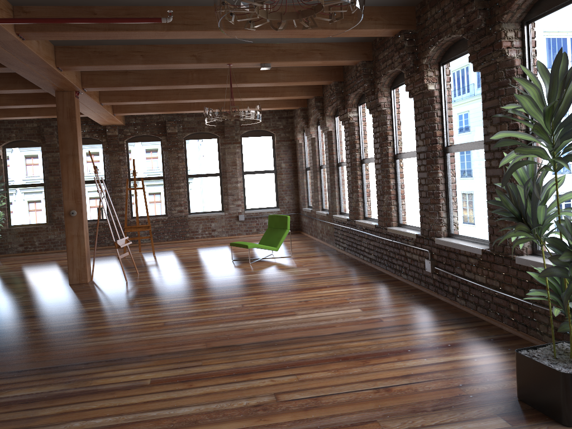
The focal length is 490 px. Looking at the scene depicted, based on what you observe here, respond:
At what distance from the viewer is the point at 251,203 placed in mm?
13408

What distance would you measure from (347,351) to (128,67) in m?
4.80

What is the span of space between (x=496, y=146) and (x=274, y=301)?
3.82m

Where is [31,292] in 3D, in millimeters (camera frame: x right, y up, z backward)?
(-3846, -1523, -7479)

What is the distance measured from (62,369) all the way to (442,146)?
176 inches

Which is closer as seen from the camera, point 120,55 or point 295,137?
point 120,55

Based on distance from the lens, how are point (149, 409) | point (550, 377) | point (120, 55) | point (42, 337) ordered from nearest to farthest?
point (550, 377), point (149, 409), point (42, 337), point (120, 55)

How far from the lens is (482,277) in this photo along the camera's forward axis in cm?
481

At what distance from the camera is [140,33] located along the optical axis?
5296 millimetres

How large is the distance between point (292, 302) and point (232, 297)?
89 centimetres

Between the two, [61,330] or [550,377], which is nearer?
[550,377]

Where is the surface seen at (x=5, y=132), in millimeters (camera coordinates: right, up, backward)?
(-6881, 1459, -12131)

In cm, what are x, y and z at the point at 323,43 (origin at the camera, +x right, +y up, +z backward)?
(54, 211, -707)

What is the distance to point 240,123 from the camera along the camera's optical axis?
7.33 metres

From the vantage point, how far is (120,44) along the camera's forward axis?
21.5ft

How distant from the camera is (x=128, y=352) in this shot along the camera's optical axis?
446 cm

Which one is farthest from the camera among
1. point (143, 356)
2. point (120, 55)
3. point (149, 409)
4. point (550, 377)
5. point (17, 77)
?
point (17, 77)

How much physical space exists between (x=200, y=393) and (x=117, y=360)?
117cm

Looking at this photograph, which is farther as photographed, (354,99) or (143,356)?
(354,99)

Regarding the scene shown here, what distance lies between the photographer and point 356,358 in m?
3.97

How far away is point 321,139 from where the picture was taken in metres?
11.4

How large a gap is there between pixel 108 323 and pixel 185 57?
357cm

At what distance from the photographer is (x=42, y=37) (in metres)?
5.21
